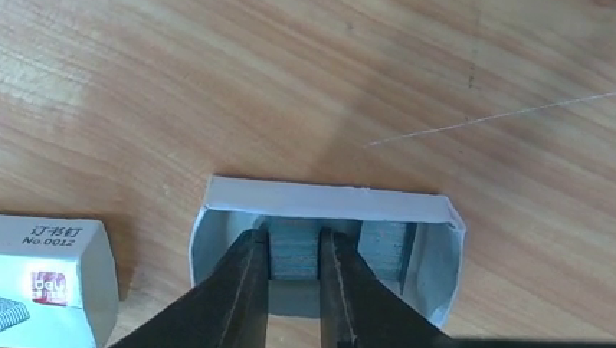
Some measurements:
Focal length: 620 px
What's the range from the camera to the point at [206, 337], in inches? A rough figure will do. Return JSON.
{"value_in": 3}
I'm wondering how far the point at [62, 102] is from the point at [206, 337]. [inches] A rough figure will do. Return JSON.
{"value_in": 3}
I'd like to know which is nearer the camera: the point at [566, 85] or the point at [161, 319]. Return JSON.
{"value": "point at [161, 319]"}
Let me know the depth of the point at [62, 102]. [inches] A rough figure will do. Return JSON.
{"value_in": 5}
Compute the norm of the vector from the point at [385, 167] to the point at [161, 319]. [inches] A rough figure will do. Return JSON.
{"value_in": 3}
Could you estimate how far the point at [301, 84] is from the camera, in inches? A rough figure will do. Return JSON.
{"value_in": 5}
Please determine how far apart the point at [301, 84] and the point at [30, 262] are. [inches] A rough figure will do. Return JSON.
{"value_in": 3}
